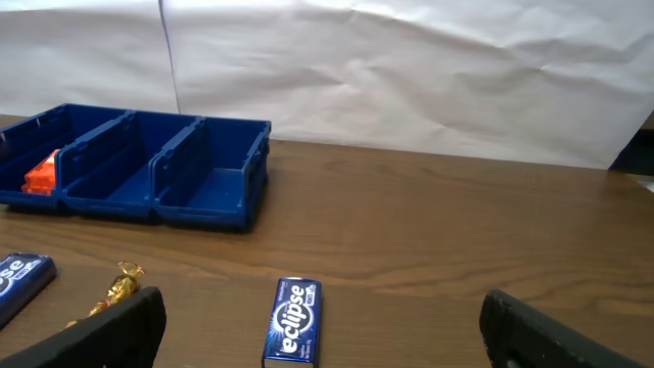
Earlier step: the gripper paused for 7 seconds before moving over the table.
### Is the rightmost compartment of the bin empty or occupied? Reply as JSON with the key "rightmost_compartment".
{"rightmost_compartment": "empty"}

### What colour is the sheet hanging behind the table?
White

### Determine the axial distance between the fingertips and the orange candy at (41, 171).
10.5 in

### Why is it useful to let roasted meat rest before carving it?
Resting helps the meat hold on to its juices, so less liquid runs out when it is cut.

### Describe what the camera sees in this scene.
A wooden table holds a blue bin divided into sections, with a reddish-orange wrapped item inside it. Nearer the camera are two dark blue packs and a gold-wrapped item, with the dark gripper fingers at the bottom edge. A wrinkled white sheet hangs behind the table.

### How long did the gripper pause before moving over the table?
7 seconds

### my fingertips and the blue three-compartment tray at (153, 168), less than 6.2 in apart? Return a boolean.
False

